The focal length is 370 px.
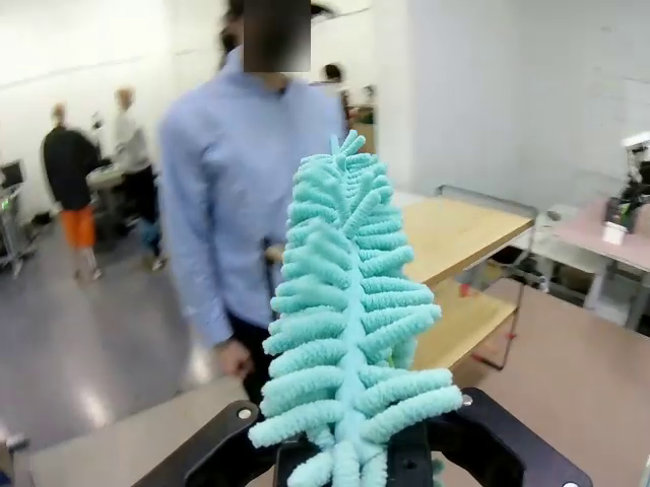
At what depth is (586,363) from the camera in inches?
26.27

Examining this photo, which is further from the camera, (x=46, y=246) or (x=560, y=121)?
(x=46, y=246)

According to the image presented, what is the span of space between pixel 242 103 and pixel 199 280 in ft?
1.261

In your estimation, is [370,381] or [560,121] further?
[560,121]

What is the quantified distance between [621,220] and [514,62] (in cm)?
183.4

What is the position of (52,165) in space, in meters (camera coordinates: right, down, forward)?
(-2.403, -0.733, 2.548)

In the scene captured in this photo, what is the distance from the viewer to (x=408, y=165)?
206.2 centimetres

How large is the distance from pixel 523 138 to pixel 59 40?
584.4cm

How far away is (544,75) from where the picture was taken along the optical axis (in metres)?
2.619

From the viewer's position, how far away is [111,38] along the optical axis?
3.940 meters

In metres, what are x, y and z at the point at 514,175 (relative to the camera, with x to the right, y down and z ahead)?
(1.733, -0.682, 3.035)

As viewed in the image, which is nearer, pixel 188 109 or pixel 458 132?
pixel 188 109

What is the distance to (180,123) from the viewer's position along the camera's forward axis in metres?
0.646

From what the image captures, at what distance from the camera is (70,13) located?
343.9cm

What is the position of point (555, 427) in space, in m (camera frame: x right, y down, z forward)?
(0.425, 0.331, 0.532)

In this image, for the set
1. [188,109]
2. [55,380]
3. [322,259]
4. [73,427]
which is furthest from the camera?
[55,380]

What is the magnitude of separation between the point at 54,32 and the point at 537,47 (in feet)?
19.108

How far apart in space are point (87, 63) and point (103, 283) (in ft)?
10.765

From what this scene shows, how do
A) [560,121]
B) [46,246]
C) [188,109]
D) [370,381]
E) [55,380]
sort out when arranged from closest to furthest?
[370,381] < [188,109] < [55,380] < [560,121] < [46,246]

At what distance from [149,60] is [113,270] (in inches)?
125.97

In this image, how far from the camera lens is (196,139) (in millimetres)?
653

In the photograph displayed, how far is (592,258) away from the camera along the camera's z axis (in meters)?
1.652

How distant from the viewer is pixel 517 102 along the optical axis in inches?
108.43
